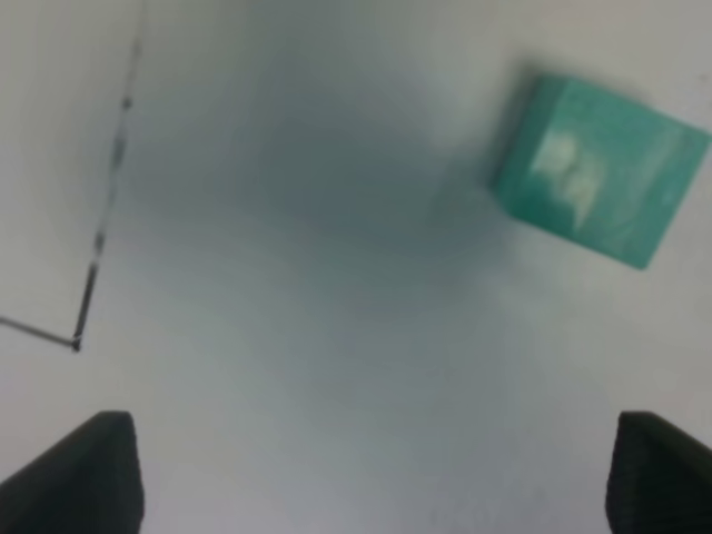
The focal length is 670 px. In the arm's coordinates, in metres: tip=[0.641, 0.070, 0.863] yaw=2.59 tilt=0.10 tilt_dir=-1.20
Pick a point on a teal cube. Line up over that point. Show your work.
Teal cube: at (599, 169)
Where the gripper would land: (396, 254)
Gap right in the image ≈ 0.054 m
Gap up in the image ≈ 0.034 m
Image right, in the arm's axes = (cos(yaw), sin(yaw)) = (cos(2.59), sin(2.59)) = (-0.852, 0.524)
Image up, in the arm's axes = (-sin(yaw), cos(yaw)) = (-0.524, -0.852)
Move = gap right · image right + gap up · image up = 0.054 · (-0.852, 0.524) + 0.034 · (-0.524, -0.852) = (-0.064, -0.001) m
Target = tip + move = (0.641, 0.070) + (-0.064, -0.001) = (0.577, 0.069) m
Distance to move = √((-0.064)² + (-0.001)²) = 0.064 m
Lined up before moving (within 0.02 m)? 0.064 ≥ 0.02, so no
